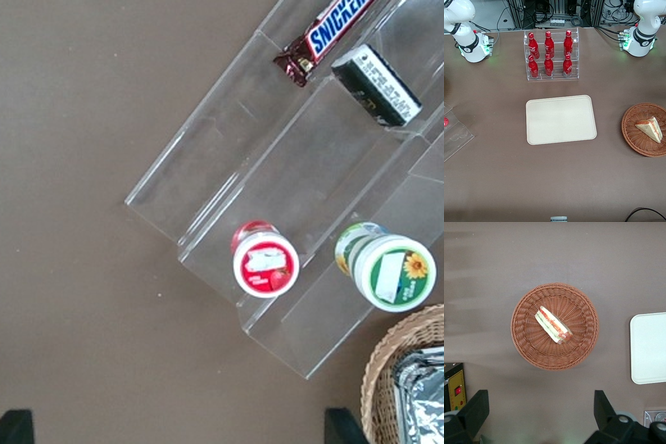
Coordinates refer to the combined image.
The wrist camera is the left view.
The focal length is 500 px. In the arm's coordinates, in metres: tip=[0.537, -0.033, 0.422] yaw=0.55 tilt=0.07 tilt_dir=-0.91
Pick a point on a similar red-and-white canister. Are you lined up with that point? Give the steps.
Similar red-and-white canister: pixel (264, 261)
Spot straight below the gripper: (202, 215)
Gap right in the image ≈ 0.054 m
Gap up in the image ≈ -0.015 m
Image right, in the arm's axes = (cos(yaw), sin(yaw)) = (cos(0.55), sin(0.55)) = (0.853, 0.523)
Image up, in the arm's axes = (-sin(yaw), cos(yaw)) = (-0.523, 0.853)
Move = gap right · image right + gap up · image up = 0.054 · (0.853, 0.523) + (-0.015) · (-0.523, 0.853) = (0.054, 0.015) m
New position = tip + move = (0.537, -0.033) + (0.054, 0.015) = (0.591, -0.018) m
Distance to move = √(0.054² + 0.015²) = 0.056 m
Lined up (within 0.02 m)? 0.056 ≥ 0.02, so no
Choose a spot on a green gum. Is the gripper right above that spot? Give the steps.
Green gum: pixel (386, 267)
Spot straight below the gripper: (202, 215)
Gap right in the image ≈ 0.134 m
Gap up in the image ≈ -0.007 m
Image right, in the arm's axes = (cos(yaw), sin(yaw)) = (cos(0.55), sin(0.55)) = (0.853, 0.523)
Image up, in the arm's axes = (-sin(yaw), cos(yaw)) = (-0.523, 0.853)
Move = gap right · image right + gap up · image up = 0.134 · (0.853, 0.523) + (-0.007) · (-0.523, 0.853) = (0.118, 0.064) m
New position = tip + move = (0.537, -0.033) + (0.118, 0.064) = (0.655, 0.031) m
Distance to move = √(0.118² + 0.064²) = 0.134 m
Lined up (within 0.02 m)? 0.134 ≥ 0.02, so no
